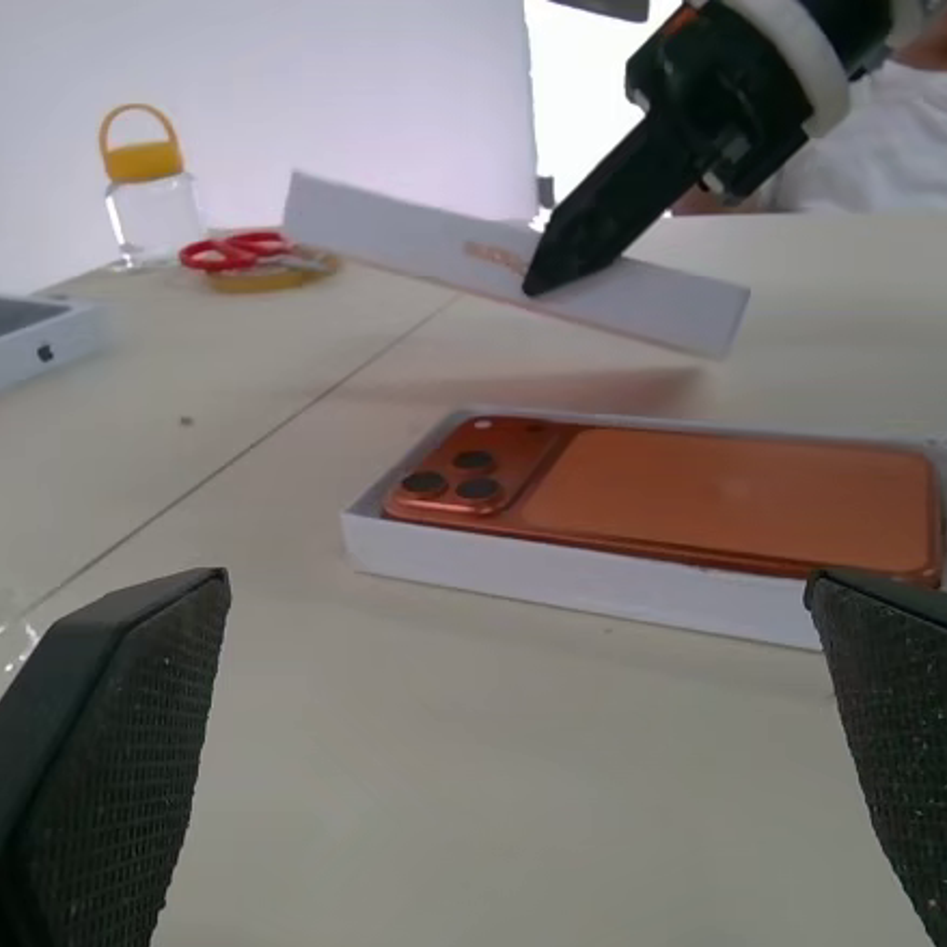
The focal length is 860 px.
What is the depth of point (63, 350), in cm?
51.4
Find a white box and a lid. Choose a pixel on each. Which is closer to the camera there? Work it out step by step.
White box: at (678, 311), depth ≈ 33.0 cm
Lid: at (134, 162), depth ≈ 69.3 cm
Comparison: 33.0 < 69.3
Closer to the camera: white box
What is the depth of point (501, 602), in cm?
25.3
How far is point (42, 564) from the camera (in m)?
0.30
